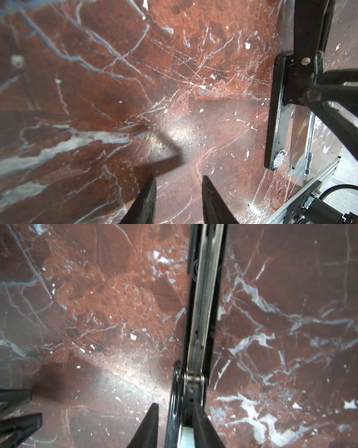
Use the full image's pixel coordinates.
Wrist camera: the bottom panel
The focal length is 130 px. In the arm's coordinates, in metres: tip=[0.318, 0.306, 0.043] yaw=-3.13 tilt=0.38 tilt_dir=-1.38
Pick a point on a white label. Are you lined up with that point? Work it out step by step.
White label: at (185, 435)
Spot straight below the gripper: (175, 390)
Error right in the picture ~ 0.011 m
Error up in the picture ~ -0.039 m
Picture right, in the arm's axes = (cos(yaw), sin(yaw)) = (cos(-3.13), sin(-3.13)) = (-1.000, -0.012)
Picture up, in the arm's axes = (-sin(yaw), cos(yaw)) = (0.012, -1.000)
Move = error right * picture right + error up * picture up = 0.011 * (-1.000, -0.012) + (-0.039) * (0.012, -1.000) = (-0.011, 0.039) m
New position = tip + move = (0.318, 0.306) + (-0.011, 0.039) = (0.307, 0.345) m
Length of the move = sqrt((-0.011)**2 + 0.039**2) = 0.041 m
Lined up (within 0.02 m)? 0.041 >= 0.02, so no
